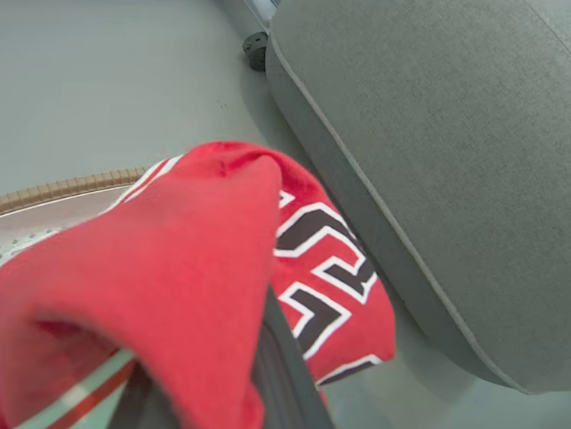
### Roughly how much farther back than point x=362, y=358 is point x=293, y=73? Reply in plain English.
Point x=293, y=73 sits 36.8 cm further back.

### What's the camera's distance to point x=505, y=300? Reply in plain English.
About 40.5 cm.

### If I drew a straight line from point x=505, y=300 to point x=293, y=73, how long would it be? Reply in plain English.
34.6 cm

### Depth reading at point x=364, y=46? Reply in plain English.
I'd say 42.2 cm.

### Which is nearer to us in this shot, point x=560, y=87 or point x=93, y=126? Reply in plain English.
Point x=560, y=87 is nearer the lens.

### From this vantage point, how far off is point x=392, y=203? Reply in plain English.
Point x=392, y=203 sits about 45.5 cm away.

